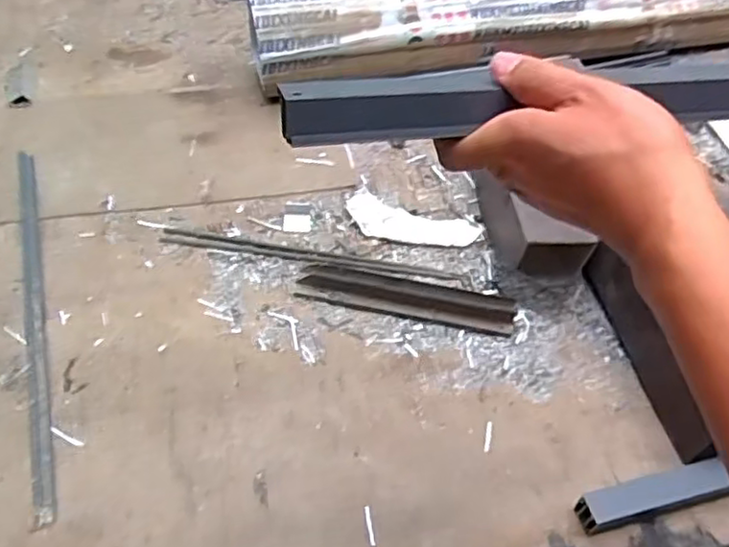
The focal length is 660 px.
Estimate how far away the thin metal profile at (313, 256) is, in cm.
74.0
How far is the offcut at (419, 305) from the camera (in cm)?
70.4
